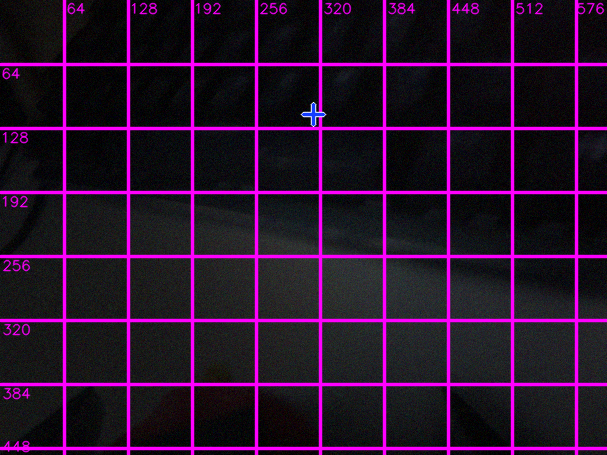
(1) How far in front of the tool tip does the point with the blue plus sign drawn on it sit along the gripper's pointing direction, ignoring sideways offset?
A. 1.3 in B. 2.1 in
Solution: B
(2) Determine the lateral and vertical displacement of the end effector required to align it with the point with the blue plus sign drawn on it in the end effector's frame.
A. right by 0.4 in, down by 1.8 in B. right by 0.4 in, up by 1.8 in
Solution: B
